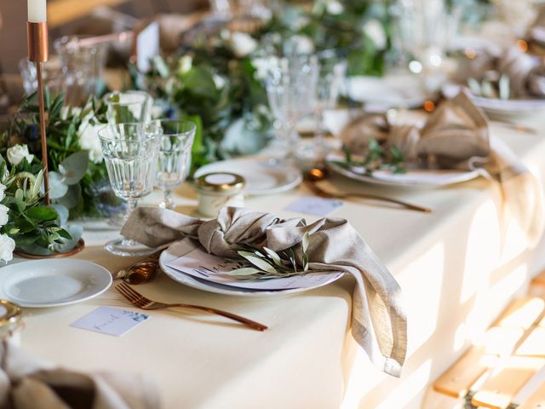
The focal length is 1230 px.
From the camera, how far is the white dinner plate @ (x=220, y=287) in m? 1.59 m
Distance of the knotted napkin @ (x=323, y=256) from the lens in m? 1.63 m
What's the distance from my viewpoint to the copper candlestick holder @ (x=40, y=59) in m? 1.68 m
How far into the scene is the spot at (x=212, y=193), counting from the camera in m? 1.88 m
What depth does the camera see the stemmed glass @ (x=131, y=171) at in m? 1.71 m
